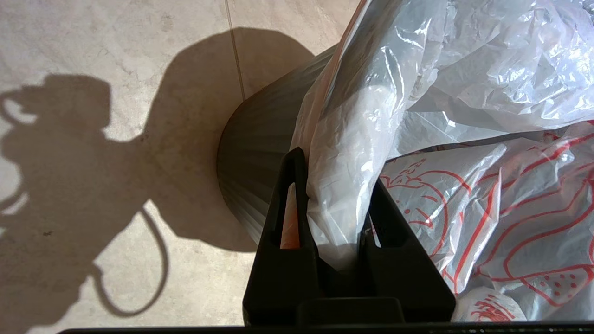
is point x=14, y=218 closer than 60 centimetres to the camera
Yes.
